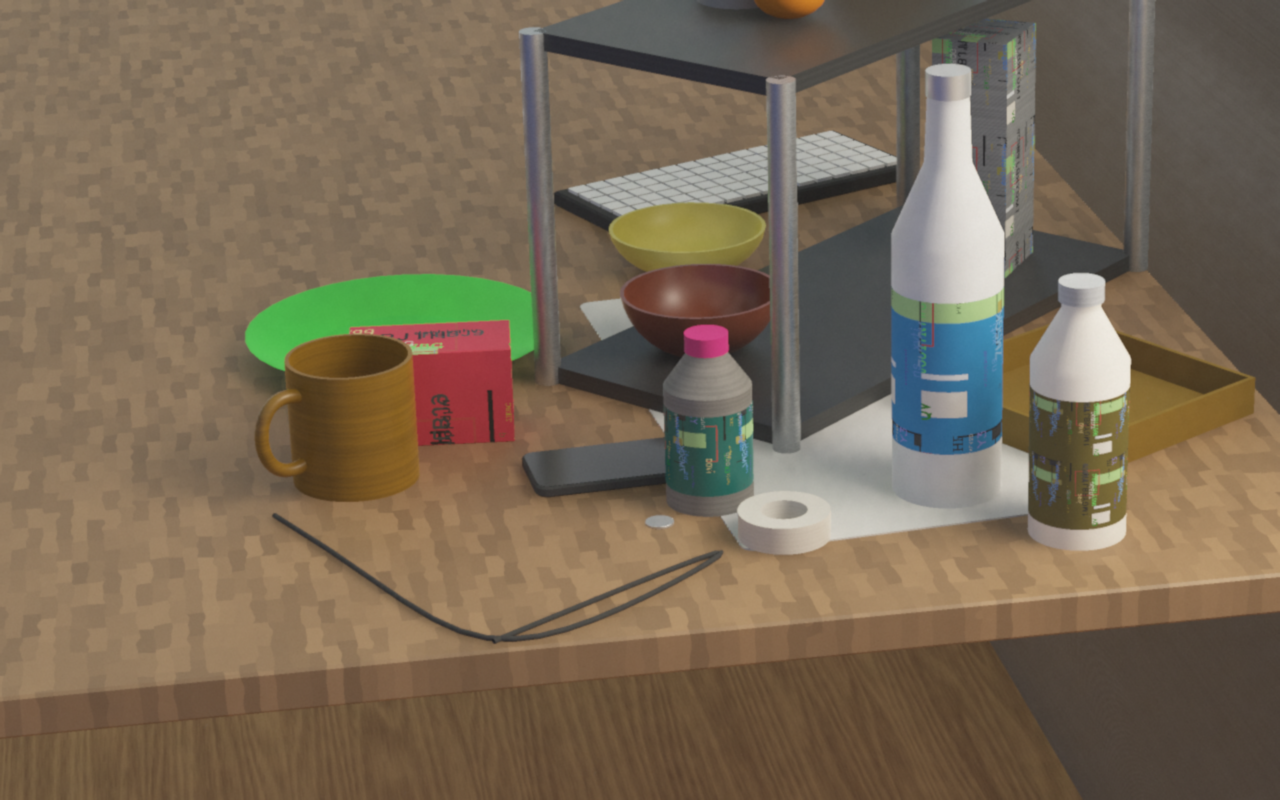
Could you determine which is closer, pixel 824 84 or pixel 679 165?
pixel 679 165

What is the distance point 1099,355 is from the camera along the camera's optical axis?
6.976ft

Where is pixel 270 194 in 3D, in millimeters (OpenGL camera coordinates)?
(-333, 185, -2937)

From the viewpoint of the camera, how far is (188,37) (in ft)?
11.304

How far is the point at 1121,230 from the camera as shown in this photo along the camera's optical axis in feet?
11.143

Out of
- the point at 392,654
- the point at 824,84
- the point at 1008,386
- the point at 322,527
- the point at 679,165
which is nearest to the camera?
the point at 392,654

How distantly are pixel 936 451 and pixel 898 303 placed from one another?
0.106 m

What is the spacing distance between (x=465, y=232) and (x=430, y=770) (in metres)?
1.202

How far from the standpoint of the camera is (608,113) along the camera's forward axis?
10.298 feet

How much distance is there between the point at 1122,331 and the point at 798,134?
23.27 inches

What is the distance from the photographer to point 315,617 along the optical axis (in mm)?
2110

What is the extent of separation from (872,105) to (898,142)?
355 millimetres

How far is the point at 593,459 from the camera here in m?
2.317

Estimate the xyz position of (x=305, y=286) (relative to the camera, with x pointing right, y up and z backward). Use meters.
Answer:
(-0.278, 0.094, -2.705)

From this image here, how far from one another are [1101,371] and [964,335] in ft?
0.357

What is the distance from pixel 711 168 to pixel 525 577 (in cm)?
83.5

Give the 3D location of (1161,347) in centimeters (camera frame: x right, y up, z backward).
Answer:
(38.9, 3.9, -243.1)

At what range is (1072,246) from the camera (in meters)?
2.693

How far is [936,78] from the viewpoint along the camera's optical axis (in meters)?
2.150

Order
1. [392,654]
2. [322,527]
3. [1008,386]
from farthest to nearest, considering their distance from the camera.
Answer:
[1008,386], [322,527], [392,654]

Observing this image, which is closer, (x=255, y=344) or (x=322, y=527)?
(x=322, y=527)

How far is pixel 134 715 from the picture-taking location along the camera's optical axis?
2035mm
